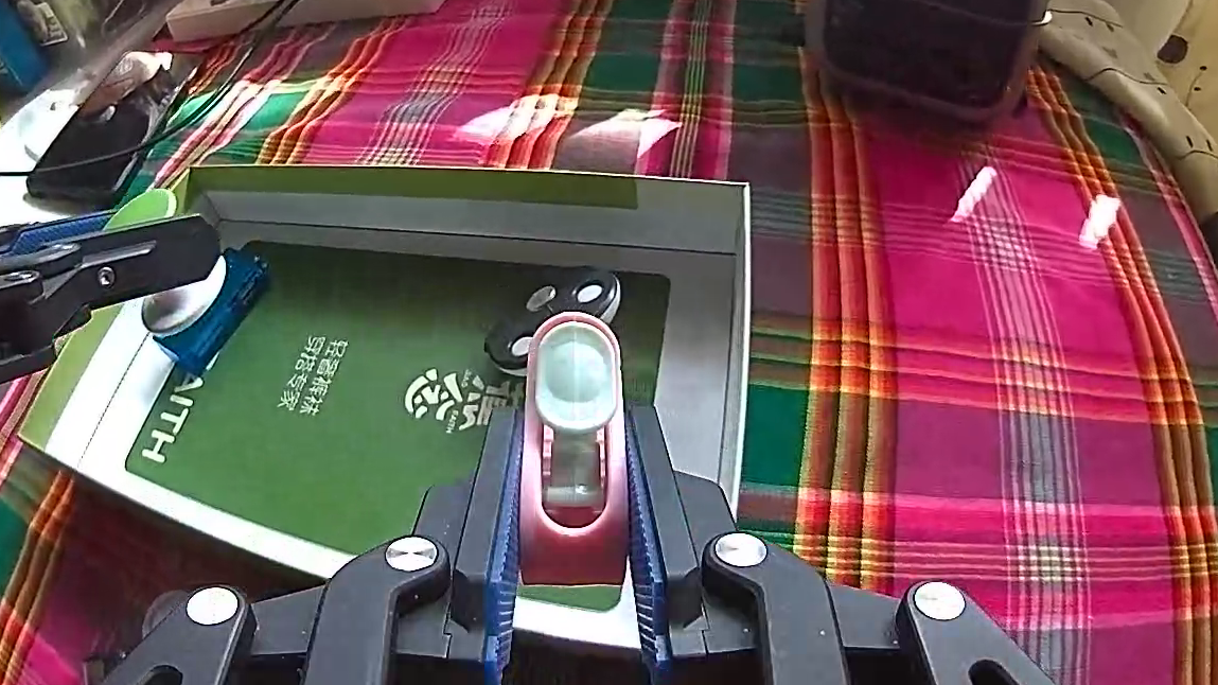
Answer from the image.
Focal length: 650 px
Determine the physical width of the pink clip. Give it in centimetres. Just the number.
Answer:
1.7
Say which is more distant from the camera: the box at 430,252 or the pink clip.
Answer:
box
